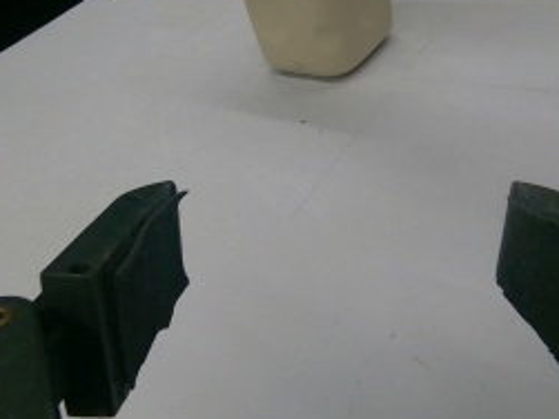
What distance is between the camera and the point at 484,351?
173 mm

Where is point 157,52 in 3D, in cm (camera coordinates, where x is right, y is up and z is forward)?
(-11.5, 14.9, 46.0)

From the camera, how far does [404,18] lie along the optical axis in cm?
37.3

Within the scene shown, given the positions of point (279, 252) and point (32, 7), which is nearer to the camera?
point (279, 252)

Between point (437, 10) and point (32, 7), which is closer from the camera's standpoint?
point (437, 10)

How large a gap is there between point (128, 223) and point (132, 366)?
0.075ft

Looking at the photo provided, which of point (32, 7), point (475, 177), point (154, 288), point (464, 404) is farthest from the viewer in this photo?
point (32, 7)

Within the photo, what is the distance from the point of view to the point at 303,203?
0.254 metres

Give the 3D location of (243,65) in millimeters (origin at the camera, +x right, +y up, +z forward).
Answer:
(-28, 116, 390)

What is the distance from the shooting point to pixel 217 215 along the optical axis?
26.8 centimetres

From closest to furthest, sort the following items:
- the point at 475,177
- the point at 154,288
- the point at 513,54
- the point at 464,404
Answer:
the point at 154,288 < the point at 464,404 < the point at 475,177 < the point at 513,54

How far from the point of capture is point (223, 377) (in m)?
0.196

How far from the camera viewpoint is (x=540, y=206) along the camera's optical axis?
0.086 metres

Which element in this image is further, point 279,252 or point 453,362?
point 279,252

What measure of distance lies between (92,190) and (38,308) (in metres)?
0.265

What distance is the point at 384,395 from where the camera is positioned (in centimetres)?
17.2

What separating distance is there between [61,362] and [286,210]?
0.188m

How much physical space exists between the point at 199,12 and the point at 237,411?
17.25 inches

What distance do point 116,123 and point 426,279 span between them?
0.275m

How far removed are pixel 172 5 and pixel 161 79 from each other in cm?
18.3

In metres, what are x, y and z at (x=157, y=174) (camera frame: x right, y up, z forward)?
(-0.078, 0.022, 0.312)

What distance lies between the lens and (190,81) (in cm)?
39.6

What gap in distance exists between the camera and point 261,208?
0.262m
